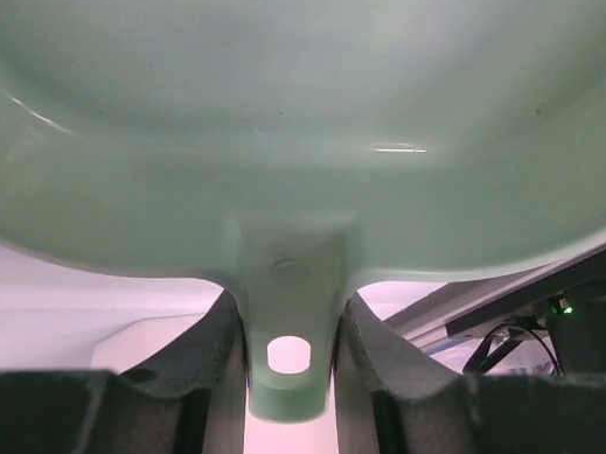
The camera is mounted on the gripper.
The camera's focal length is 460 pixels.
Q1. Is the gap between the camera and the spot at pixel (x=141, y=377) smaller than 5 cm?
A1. no

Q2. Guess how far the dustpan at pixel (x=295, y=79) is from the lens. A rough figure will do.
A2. 10 cm

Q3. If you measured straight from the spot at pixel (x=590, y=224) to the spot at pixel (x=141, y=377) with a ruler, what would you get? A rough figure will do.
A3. 9 cm

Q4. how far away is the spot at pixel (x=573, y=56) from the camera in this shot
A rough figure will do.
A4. 9 cm

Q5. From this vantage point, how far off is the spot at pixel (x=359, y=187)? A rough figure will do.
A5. 11 cm

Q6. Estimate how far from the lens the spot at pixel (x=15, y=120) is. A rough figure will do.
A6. 9 cm

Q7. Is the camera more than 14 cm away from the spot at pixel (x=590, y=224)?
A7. no

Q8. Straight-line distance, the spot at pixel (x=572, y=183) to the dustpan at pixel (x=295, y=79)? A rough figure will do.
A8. 6 cm

